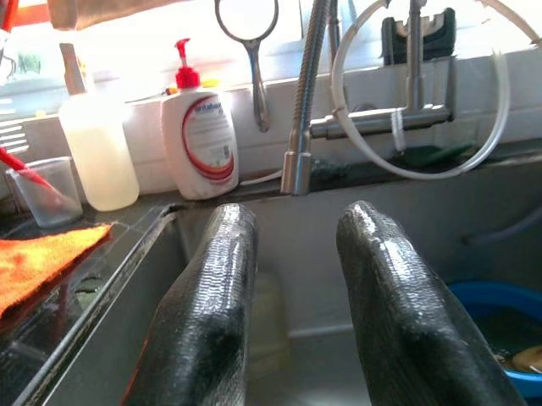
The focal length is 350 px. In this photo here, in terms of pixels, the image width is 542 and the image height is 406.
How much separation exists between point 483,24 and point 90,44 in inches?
22.03

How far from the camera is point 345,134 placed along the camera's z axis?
422 mm

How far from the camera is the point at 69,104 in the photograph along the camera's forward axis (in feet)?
1.344

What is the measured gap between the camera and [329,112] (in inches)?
16.72

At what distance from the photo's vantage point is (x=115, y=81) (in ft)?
1.725

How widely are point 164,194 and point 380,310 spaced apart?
0.460m

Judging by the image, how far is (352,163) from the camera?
452 millimetres

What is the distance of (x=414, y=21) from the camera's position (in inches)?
15.66

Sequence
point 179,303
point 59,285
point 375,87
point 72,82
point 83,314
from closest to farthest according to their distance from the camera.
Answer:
point 179,303, point 83,314, point 59,285, point 72,82, point 375,87

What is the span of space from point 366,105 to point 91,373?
0.421m

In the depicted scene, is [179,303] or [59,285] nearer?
[179,303]

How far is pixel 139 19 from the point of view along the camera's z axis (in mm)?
494

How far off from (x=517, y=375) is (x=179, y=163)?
44.8cm

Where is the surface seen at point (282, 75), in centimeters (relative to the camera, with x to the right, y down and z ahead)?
(1.2, -19.7, 52.2)

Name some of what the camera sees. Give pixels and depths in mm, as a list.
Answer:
- bottle [268,321]: 429 mm

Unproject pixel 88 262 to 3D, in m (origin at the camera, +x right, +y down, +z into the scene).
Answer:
(-0.176, 0.057, 0.315)

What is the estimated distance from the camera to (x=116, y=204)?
0.455 metres

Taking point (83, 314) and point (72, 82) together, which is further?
point (72, 82)
